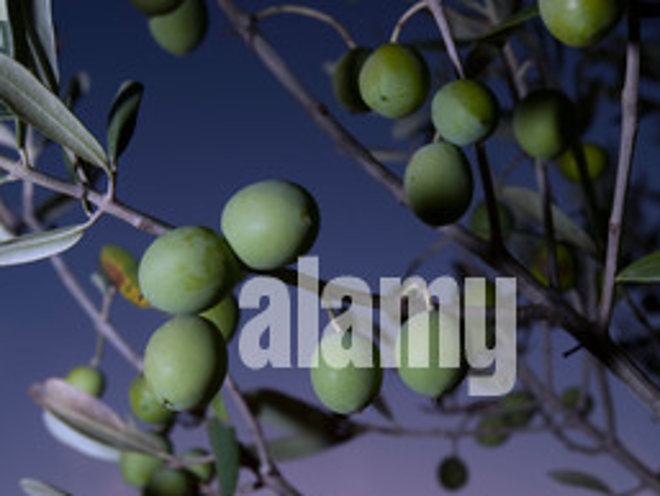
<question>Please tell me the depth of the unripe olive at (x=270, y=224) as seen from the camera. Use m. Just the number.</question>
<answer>0.306</answer>
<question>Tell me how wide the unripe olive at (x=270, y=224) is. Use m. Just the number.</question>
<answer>0.020</answer>
